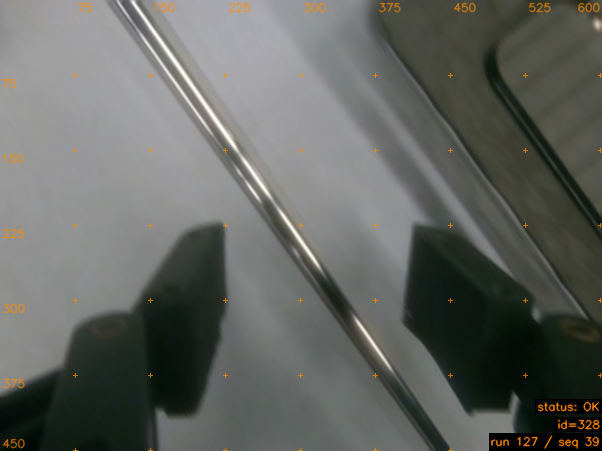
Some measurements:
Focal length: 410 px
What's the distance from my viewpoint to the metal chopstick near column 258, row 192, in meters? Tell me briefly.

Looks like 0.124m.

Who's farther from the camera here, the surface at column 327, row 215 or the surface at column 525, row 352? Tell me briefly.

Probably the surface at column 327, row 215.

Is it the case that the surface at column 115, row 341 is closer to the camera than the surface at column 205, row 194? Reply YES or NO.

YES.

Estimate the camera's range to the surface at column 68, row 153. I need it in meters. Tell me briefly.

The camera is 0.118m from the surface at column 68, row 153.

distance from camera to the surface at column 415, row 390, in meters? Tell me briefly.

0.130m from the camera.

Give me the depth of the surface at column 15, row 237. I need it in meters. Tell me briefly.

Maybe 0.118m.

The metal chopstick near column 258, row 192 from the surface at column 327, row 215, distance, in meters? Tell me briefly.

Approximately 0.022m.

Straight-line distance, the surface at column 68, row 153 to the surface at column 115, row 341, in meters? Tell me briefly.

That's roughly 0.081m.

